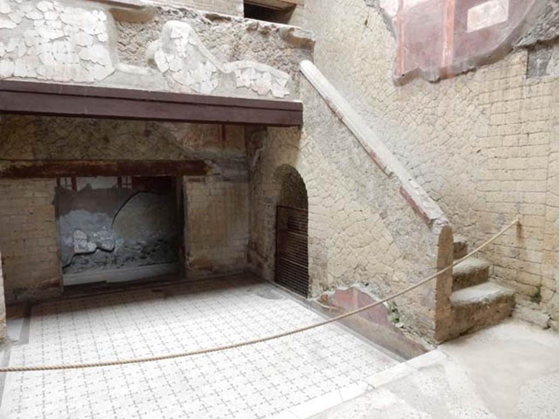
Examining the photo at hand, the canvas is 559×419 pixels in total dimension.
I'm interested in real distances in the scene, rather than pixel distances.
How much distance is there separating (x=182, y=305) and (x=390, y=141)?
3.76 metres

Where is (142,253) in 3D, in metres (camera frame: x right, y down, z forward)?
(-3.02, 0.97, 8.20)

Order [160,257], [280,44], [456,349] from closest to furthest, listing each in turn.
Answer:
[456,349] → [280,44] → [160,257]

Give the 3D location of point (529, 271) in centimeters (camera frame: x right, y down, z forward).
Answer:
(247, 61, 367)

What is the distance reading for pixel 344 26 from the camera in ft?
20.8

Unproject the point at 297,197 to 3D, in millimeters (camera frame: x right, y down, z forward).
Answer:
(301, -208, 6305)

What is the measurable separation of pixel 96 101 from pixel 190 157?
247 centimetres

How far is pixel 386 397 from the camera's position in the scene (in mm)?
2670

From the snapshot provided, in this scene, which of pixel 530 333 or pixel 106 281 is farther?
pixel 106 281

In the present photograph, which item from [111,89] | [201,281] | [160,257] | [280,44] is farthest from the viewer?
[160,257]

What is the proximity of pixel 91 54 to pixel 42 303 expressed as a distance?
11.8 ft

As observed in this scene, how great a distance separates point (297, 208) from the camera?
5656 mm

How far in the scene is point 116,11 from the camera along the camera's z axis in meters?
3.96

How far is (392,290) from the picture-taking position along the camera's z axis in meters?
3.73

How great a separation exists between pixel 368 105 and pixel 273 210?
2252mm

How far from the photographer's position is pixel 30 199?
5.30 meters

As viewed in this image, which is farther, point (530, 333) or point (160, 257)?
point (160, 257)

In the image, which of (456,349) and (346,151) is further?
(346,151)

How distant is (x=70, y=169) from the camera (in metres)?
5.46

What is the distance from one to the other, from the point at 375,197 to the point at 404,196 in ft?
1.31

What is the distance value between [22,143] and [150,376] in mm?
3835

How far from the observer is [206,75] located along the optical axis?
4359 millimetres

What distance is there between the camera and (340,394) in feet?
9.00
